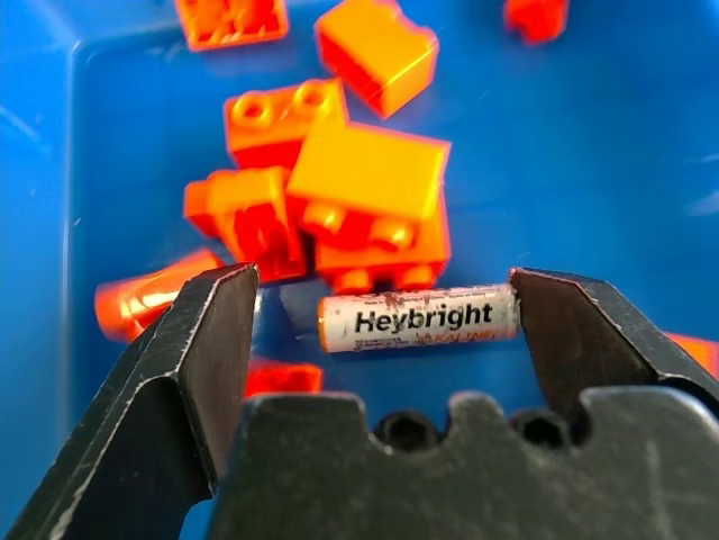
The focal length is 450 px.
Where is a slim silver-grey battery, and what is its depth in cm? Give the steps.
Position in the image: (463, 314)
Edge pixels: (318, 325), (519, 310)
Apparent size = sqrt((519 - 318)^2 + (325 - 310)^2) = 202 px
True size: about 4.7 cm
Depth = focal length * true size / apparent size = 450 * 4.7 / 202 = 10.5 cm
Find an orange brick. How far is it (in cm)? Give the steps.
Position in the image: (267, 124)
Edge pixels: (225, 138), (347, 114)
Apparent size = sqrt((347 - 225)^2 + (138 - 114)^2) = 124 px
True size: about 3.2 cm
Depth = focal length * true size / apparent size = 450 * 3.2 / 124 = 11.6 cm
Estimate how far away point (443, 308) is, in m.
0.102
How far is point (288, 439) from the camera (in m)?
0.051
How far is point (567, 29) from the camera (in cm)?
13.8
